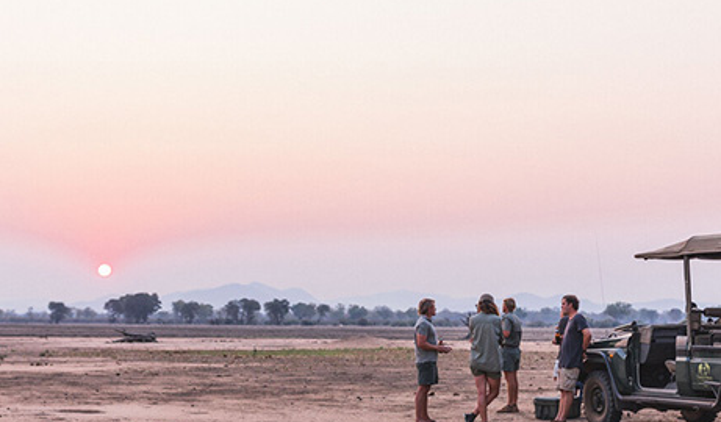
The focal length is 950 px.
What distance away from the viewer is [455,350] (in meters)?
58.1

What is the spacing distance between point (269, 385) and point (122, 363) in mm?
14050

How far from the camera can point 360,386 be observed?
25219 mm

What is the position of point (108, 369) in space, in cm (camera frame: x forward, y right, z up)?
(3299, -873, -552)

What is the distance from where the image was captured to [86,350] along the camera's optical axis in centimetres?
5216

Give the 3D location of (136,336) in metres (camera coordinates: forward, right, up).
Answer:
(69.04, -16.23, -9.16)

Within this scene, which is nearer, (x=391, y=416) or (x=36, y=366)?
(x=391, y=416)

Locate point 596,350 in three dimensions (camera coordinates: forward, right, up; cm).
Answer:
(1588, 398, -236)

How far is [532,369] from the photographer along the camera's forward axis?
35.3 meters

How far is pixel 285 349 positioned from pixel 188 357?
12564 mm

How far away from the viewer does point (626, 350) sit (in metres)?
15.4

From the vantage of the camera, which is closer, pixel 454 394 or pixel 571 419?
pixel 571 419

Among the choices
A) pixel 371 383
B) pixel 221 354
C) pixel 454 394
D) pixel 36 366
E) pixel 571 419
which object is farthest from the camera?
pixel 221 354

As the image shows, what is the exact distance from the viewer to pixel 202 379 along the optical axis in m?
28.4

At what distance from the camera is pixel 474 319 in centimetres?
1523

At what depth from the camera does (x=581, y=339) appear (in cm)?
1565

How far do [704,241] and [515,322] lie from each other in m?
3.77

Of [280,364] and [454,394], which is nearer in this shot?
[454,394]

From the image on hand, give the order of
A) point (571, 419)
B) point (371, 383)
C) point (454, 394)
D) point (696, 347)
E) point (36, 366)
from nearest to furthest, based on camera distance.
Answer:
point (696, 347)
point (571, 419)
point (454, 394)
point (371, 383)
point (36, 366)

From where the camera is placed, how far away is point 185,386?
82.2 ft

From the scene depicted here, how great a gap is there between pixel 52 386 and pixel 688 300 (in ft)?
54.8

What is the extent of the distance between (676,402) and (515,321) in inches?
132

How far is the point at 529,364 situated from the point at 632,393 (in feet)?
79.4
